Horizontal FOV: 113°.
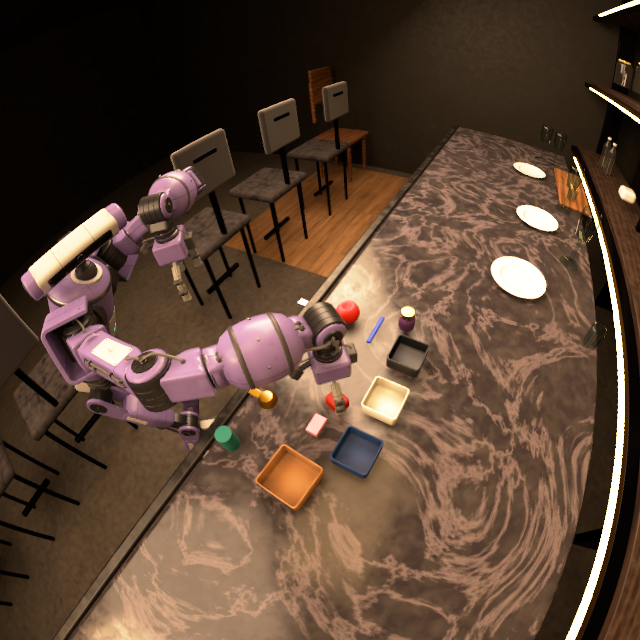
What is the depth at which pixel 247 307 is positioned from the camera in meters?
2.412

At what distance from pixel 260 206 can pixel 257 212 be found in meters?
0.129

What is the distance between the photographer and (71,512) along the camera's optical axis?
1407 millimetres

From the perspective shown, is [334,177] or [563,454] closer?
[563,454]

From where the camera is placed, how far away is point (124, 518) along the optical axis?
1419 mm

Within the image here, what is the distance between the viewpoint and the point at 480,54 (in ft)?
7.124

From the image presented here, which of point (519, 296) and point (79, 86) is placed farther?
point (79, 86)

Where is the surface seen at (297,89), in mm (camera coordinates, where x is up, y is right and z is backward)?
(2998, -293, -3498)

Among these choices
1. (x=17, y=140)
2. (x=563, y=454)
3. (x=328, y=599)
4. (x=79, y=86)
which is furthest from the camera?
(x=79, y=86)

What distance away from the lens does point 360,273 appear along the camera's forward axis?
1.193m

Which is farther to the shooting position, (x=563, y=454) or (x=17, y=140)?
(x=17, y=140)

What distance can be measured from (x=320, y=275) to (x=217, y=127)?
3914 mm

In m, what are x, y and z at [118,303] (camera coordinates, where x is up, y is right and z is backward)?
(0.153, -1.872, -2.627)

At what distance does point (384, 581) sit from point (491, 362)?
0.680 meters

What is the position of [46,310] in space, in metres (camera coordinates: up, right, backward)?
(0.106, -3.048, -2.733)

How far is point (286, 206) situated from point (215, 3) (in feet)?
11.094

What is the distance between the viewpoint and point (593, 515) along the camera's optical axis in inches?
44.68

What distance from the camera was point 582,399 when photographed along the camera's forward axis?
0.756 meters

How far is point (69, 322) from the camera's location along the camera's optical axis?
681mm

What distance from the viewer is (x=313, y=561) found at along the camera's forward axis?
1.969 ft

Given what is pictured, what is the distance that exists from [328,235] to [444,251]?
1787mm

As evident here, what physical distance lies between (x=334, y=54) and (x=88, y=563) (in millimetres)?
5104

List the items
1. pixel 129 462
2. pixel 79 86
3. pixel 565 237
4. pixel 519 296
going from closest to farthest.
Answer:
pixel 519 296, pixel 565 237, pixel 129 462, pixel 79 86
